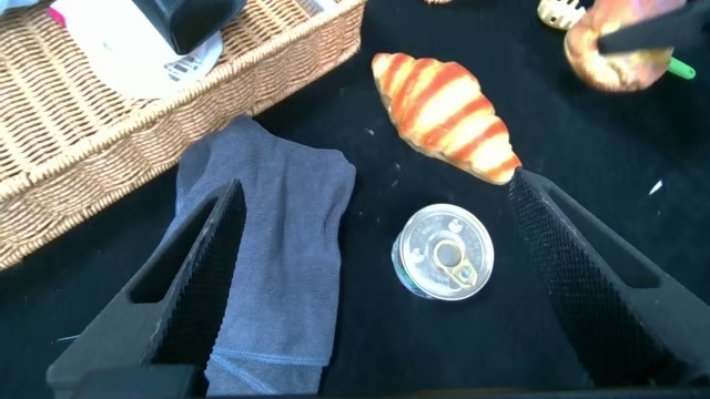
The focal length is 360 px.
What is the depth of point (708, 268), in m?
0.300
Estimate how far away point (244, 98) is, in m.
0.272
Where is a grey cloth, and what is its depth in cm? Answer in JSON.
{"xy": [270, 358], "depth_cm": 23.2}
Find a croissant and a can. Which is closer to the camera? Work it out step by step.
Croissant: pixel (447, 122), depth ~ 28.0 cm
Can: pixel (442, 248), depth ~ 24.7 cm
Comparison: 24.7 < 28.0
Closer: can
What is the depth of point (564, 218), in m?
0.099
